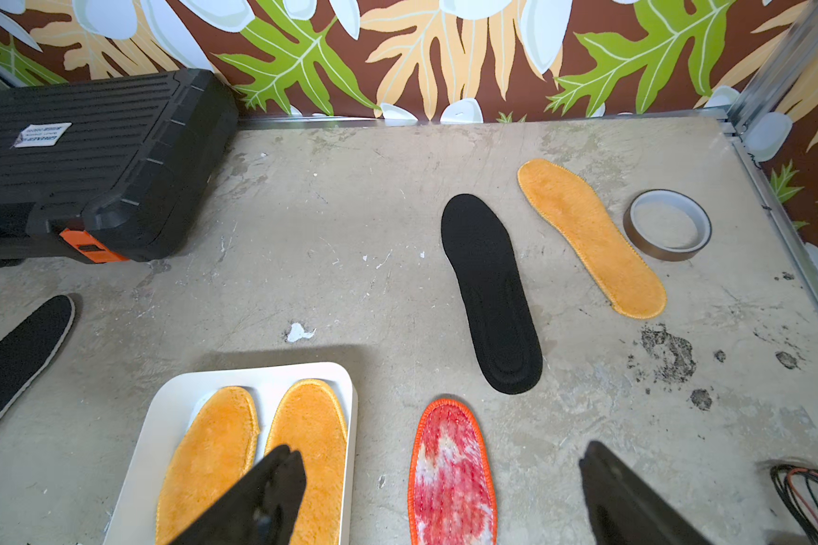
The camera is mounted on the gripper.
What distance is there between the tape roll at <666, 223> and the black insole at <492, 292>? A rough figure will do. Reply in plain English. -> Roughly 228 millimetres.
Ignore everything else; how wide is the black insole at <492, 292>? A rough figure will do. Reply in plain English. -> 66 millimetres, roughly.
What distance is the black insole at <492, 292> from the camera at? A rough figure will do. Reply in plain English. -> Estimated at 348 millimetres.
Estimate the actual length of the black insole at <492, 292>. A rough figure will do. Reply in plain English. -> It's about 237 millimetres long.
